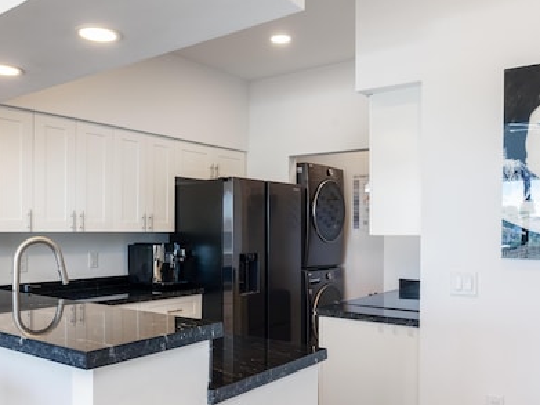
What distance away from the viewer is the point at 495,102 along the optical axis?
2267mm

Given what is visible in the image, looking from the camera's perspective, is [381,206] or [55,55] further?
[381,206]

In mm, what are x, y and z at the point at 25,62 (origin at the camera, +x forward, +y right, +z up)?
(2028, -989, 562)

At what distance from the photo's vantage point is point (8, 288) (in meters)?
3.14

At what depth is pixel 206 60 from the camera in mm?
4128

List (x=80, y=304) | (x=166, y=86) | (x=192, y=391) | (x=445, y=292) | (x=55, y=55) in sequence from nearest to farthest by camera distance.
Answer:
(x=192, y=391) → (x=80, y=304) → (x=55, y=55) → (x=445, y=292) → (x=166, y=86)

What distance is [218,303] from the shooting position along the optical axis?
3.63 m

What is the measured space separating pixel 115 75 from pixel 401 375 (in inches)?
104

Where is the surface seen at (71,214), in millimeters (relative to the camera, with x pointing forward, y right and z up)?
(3246, -1300, -82)

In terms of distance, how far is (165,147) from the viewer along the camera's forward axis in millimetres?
3934

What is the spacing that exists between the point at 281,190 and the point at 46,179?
1.75 m

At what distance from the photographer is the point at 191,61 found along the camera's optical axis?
4.15m

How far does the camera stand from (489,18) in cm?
230

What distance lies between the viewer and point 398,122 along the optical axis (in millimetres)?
2639

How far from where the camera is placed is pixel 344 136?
415 cm

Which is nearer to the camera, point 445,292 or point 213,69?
point 445,292

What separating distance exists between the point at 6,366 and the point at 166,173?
2.53 m

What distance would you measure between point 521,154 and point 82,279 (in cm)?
291

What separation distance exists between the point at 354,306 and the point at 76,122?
2133 mm

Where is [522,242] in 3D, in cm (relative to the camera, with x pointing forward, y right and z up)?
(215, 106, -17)

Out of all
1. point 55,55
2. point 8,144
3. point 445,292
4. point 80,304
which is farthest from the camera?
point 8,144

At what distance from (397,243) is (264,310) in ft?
3.68
